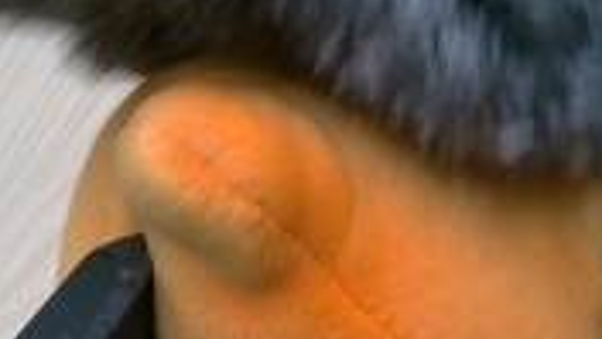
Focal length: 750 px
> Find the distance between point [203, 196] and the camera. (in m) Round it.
0.08 m
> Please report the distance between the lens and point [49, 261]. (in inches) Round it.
10 in
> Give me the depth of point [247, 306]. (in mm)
80 mm
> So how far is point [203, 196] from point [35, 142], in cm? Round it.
26 cm
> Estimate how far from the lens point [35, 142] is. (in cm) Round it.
32 cm
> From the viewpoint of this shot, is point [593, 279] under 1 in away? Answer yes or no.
no
